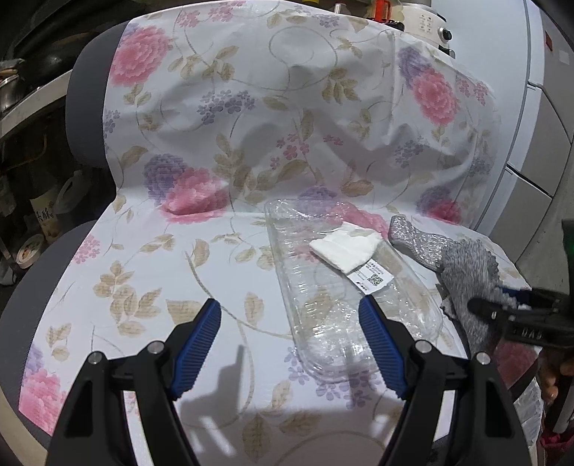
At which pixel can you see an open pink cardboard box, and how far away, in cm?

There isn't an open pink cardboard box in this view.

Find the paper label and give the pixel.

[370, 278]

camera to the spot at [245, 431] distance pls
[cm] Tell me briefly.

Around 10.6 cm.

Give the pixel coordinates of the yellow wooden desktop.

I can't spot any yellow wooden desktop.

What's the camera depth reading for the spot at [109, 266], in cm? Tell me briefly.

Estimated at 21.6 cm.

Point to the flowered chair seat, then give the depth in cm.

[178, 275], 22.0 cm

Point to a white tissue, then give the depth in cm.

[346, 248], 23.9 cm

